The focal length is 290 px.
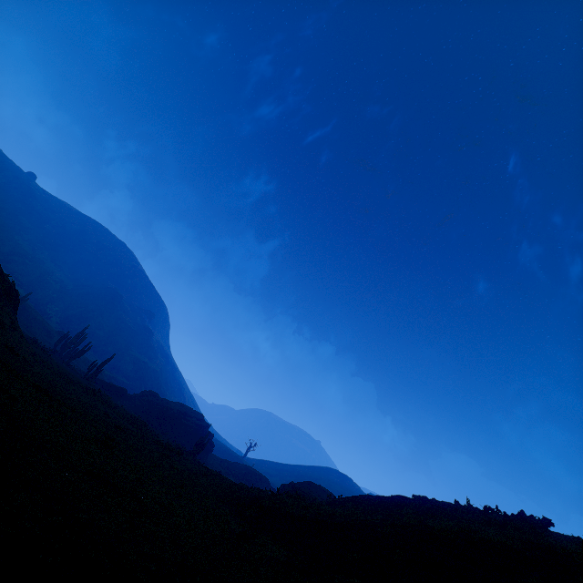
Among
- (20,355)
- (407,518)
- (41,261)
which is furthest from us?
(41,261)

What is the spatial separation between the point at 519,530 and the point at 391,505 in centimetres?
473

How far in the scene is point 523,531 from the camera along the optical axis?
10.1m

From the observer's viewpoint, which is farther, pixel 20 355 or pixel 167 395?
pixel 167 395

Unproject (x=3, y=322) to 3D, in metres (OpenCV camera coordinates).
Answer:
(-13.12, 1.39, 13.27)

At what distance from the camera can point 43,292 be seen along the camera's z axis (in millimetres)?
68625

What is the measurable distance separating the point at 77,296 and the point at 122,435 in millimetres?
83983

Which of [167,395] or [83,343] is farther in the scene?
[167,395]

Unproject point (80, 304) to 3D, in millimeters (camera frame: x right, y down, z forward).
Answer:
(-55388, 3469, 76562)

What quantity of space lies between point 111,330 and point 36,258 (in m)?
26.4

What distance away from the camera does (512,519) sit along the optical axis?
1028cm

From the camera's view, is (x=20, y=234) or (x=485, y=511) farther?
(x=20, y=234)

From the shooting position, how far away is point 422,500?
13.9 metres

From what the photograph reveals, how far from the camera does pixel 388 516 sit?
11188 millimetres

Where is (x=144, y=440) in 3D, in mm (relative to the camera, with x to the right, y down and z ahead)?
(-7535, 7628, 14930)

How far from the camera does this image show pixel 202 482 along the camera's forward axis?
13258 millimetres

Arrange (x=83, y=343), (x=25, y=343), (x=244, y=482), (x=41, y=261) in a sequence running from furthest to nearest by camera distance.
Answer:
(x=41, y=261) → (x=83, y=343) → (x=244, y=482) → (x=25, y=343)

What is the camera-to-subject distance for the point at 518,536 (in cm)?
793

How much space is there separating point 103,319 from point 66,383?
72.1 m

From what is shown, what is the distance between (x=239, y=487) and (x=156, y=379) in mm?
74309

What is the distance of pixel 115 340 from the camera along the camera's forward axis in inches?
3004

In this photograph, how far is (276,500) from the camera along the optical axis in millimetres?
11516

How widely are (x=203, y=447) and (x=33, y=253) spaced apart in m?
78.4
